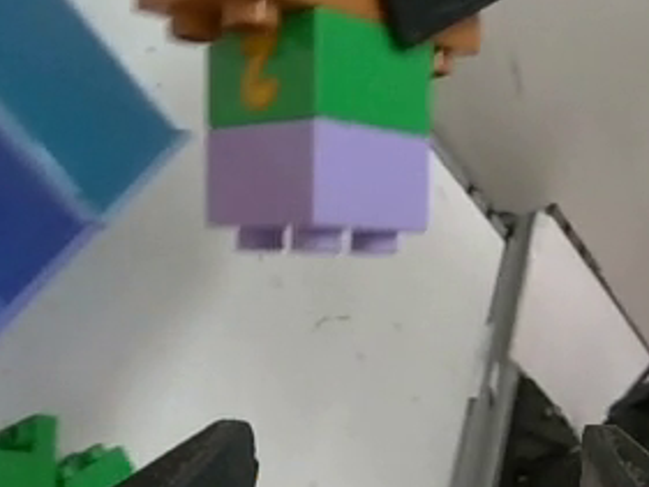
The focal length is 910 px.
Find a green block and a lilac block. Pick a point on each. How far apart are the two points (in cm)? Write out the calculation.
Green block: pixel (331, 65), depth ≈ 16.2 cm
Lilac block: pixel (326, 181), depth ≈ 16.3 cm
Gap in the image plane ≈ 2.0 cm
Depth gap = 16.3 - 16.2 = 0.1 cm
Straight-line distance = √(gap in the image plane² + depth gap²) = √(2.0² + 0.1²) = 2.0 cm
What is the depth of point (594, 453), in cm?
13.1
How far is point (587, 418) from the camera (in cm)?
80.0
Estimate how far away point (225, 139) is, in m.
0.17
